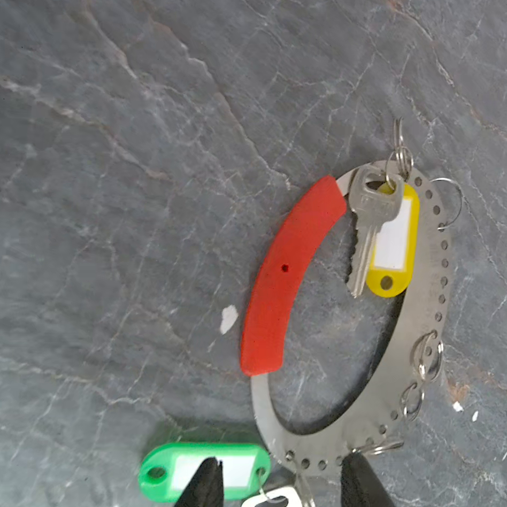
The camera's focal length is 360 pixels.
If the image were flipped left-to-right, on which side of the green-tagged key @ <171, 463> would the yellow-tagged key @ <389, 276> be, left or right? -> Left.
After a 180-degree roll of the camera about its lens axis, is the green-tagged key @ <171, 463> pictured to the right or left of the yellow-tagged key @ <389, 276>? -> Right.
